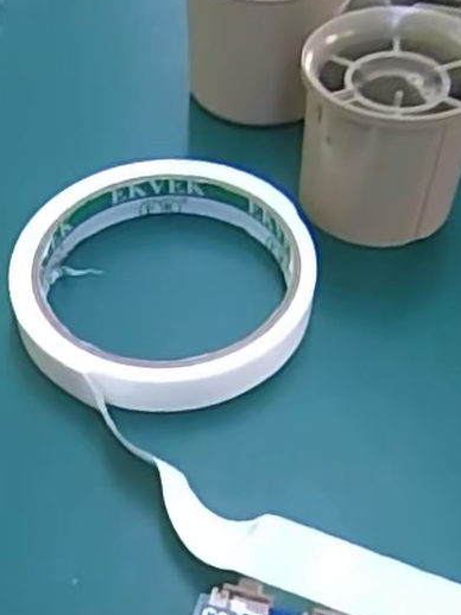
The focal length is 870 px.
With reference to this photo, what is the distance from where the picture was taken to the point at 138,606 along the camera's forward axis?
0.21 meters

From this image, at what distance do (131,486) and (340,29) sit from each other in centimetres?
15.9

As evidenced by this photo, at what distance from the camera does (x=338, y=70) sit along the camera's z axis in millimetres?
284

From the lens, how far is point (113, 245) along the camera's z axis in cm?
29.9

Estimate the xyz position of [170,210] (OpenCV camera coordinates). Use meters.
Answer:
(-0.021, -0.033, 0.302)

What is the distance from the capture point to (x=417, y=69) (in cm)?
28.5

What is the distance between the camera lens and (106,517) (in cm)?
22.6

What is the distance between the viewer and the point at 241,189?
0.29 metres

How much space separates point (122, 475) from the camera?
236mm

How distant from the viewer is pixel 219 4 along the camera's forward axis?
30.1 centimetres

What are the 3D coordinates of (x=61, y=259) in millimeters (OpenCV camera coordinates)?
(-56, -15, 283)

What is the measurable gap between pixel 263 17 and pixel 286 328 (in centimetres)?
11.1

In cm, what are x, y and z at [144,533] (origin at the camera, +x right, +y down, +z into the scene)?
(-2.3, 5.9, 22.3)

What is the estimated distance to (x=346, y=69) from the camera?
282 millimetres
